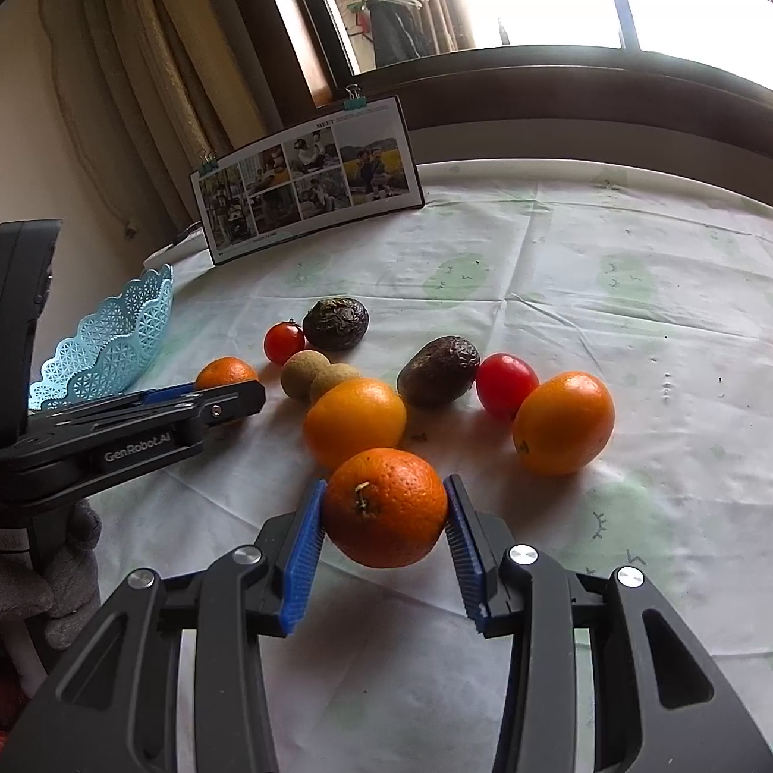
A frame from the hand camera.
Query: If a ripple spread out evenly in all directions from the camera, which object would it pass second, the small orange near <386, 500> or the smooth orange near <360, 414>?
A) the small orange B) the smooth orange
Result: B)
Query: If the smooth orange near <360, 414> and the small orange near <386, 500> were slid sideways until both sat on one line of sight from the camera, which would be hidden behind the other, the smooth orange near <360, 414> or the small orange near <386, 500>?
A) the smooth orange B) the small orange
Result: A)
